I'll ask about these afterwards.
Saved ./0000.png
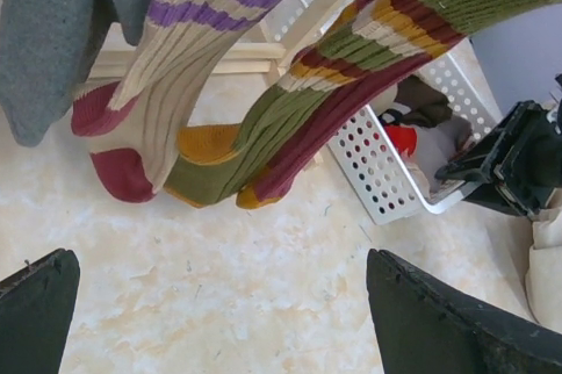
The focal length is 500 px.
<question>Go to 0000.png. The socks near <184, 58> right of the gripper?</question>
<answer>no</answer>
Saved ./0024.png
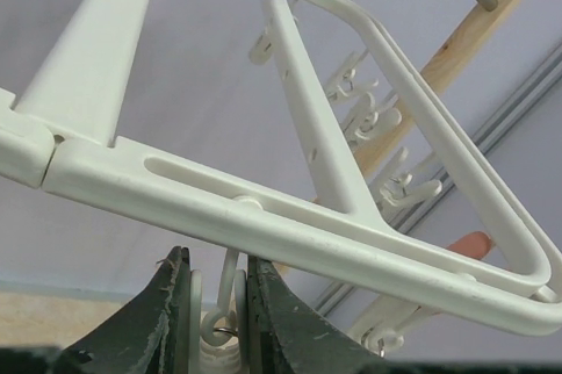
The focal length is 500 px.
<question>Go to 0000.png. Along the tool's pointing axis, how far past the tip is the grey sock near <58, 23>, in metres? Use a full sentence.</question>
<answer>Looking down the gripper's axis, the fingertips are behind the grey sock near <58, 23> by 0.142 m.</answer>
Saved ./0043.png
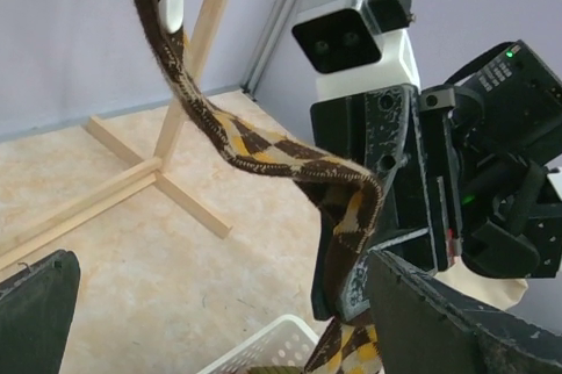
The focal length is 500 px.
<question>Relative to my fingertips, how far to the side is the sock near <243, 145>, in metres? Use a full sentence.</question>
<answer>Laterally, the sock near <243, 145> lies away from the gripper tips by 0.009 m right.</answer>
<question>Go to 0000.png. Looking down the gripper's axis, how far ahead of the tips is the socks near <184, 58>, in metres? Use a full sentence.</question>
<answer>The remaining forward travel before the fingers are even with the socks near <184, 58> is 0.136 m.</answer>
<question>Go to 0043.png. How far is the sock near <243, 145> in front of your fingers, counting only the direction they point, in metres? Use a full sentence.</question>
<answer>Counting only the direction the gripper points, the sock near <243, 145> is ahead of the jaw tips by 0.060 m.</answer>
